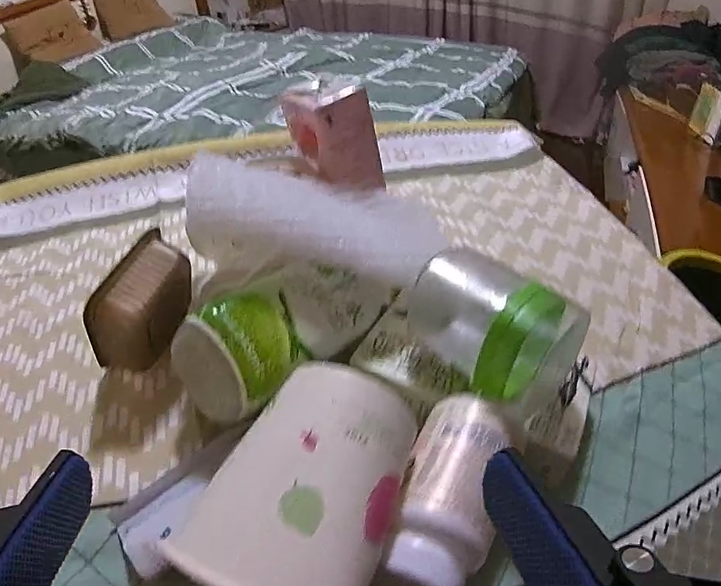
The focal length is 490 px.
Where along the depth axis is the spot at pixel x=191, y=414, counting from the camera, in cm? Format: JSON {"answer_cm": 23.6}
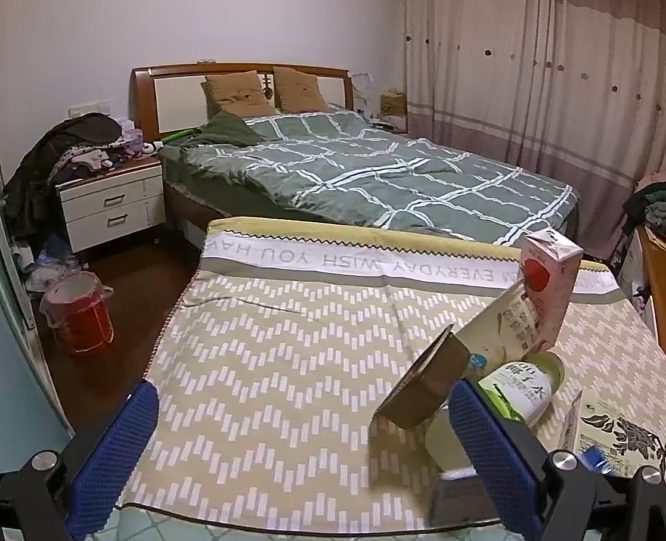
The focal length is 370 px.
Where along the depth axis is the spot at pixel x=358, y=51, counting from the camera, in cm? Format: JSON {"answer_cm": 297.5}
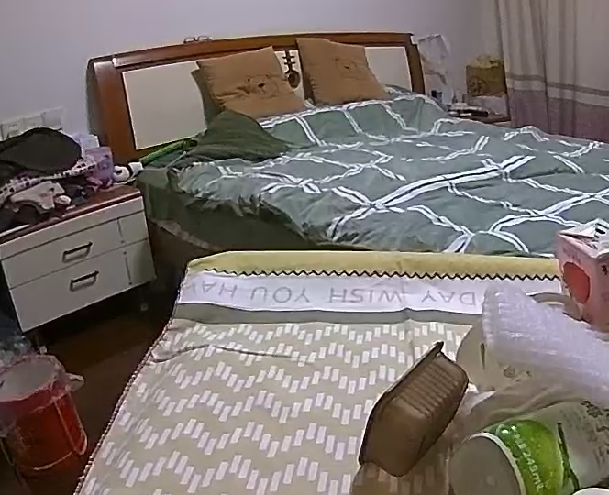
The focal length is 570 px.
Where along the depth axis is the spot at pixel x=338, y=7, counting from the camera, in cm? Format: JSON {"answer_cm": 292.3}
